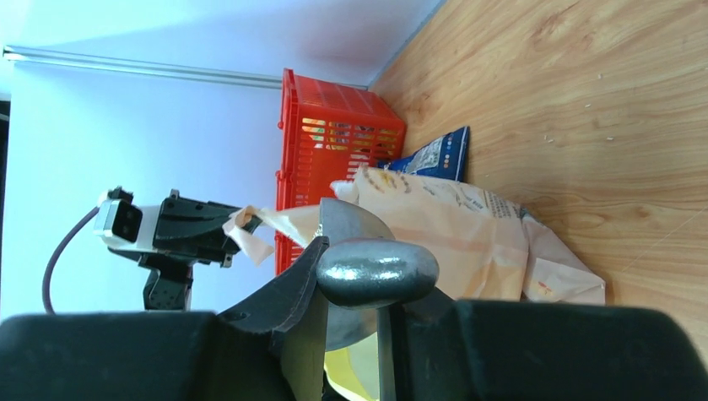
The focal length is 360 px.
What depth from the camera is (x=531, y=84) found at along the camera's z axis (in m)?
0.384

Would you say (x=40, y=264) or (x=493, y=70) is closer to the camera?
(x=493, y=70)

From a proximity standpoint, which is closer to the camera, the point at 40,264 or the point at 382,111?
the point at 382,111

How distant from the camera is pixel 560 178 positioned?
340mm

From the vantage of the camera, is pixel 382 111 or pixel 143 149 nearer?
pixel 382 111

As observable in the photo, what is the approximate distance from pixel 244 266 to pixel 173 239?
67.1 centimetres

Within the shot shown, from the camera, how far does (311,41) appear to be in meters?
0.825

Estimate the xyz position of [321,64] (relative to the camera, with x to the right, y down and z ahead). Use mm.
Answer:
(-85, -359, 955)

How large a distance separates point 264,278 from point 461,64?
814 millimetres

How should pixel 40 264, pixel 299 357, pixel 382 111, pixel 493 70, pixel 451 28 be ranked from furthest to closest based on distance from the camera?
pixel 40 264 → pixel 382 111 → pixel 451 28 → pixel 493 70 → pixel 299 357

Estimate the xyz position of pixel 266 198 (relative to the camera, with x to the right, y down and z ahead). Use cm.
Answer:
(-26.1, -0.5, 107.6)

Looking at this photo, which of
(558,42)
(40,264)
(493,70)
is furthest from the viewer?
(40,264)

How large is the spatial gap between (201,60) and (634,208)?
1.005m

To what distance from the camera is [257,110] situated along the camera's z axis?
42.21 inches

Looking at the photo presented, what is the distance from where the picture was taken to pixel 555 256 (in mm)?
306

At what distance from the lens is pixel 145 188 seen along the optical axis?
3.288ft

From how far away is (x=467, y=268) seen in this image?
26.3 cm

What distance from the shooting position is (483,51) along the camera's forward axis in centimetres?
47.4

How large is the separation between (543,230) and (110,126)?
109.4cm

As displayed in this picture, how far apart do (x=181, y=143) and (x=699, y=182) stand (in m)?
1.077

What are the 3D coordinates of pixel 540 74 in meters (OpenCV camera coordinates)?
(0.191, -0.129, 0.369)

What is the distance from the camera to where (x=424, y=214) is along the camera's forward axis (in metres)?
0.257

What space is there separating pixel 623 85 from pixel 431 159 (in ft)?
0.851
